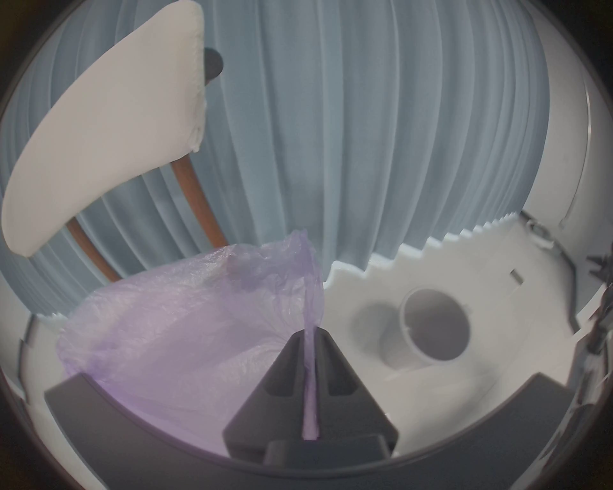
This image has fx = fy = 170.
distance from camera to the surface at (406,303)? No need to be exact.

The depth is 16 inches.

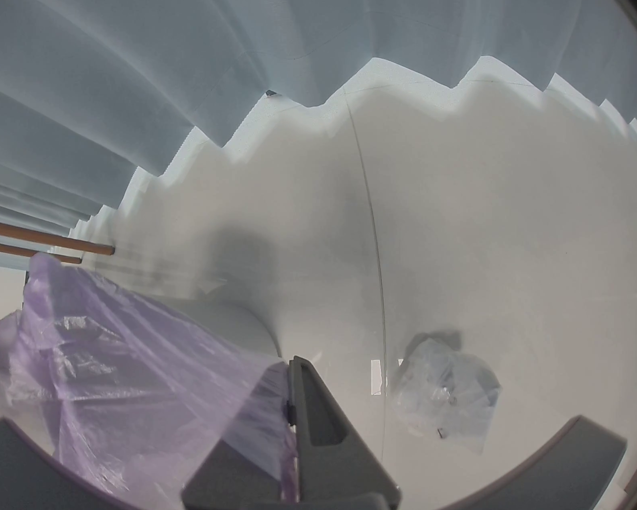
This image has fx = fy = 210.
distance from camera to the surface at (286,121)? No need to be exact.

The depth is 12 inches.

